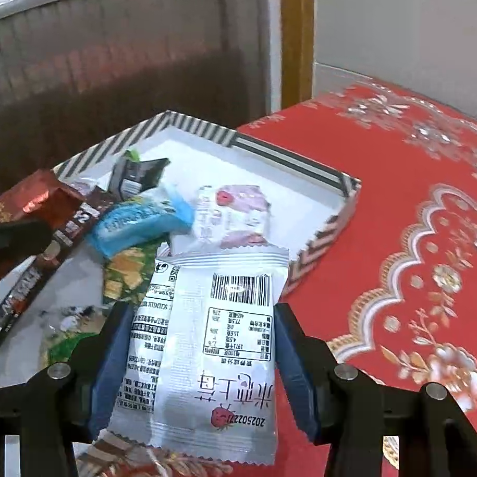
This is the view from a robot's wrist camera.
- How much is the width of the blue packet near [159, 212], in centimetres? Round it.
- The blue packet near [159, 212]: about 3 cm.
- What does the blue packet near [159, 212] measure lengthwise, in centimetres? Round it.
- 8 cm or so.
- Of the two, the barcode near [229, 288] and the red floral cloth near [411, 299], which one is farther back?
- The red floral cloth is further away.
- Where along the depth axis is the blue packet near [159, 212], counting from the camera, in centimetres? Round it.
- Approximately 22 cm.
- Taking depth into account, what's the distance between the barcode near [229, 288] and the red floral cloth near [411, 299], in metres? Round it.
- That's roughly 0.15 m.
